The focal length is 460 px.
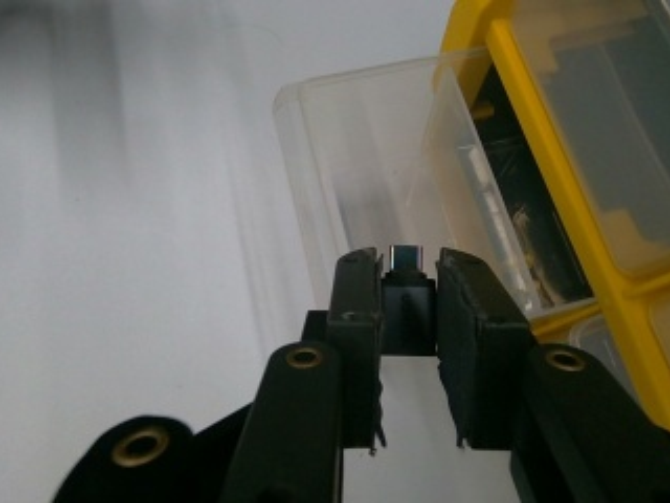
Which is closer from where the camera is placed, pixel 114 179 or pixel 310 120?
pixel 310 120

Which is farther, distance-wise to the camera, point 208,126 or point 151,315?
point 208,126

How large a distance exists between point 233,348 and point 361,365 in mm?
196

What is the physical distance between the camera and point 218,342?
0.856 feet

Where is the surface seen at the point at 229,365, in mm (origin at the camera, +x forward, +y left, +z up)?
(257, 58, -64)

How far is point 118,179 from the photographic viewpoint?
0.295 m

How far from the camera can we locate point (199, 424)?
247mm

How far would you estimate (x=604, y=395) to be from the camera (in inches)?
2.35

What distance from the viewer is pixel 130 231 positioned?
28.3 cm

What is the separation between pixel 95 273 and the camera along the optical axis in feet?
0.901

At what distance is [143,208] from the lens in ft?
0.945

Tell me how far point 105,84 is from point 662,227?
33.5 centimetres

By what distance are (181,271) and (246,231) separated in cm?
4.4

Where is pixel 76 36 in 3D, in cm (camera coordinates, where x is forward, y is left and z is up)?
(33.1, 18.3, 15.2)

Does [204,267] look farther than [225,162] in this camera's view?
No

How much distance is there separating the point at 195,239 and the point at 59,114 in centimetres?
13.2

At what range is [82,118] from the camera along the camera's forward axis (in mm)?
309

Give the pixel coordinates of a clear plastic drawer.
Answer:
(369, 147)

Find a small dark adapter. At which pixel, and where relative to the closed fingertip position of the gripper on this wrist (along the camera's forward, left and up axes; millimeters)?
(405, 283), offset (-13, 0, -1)
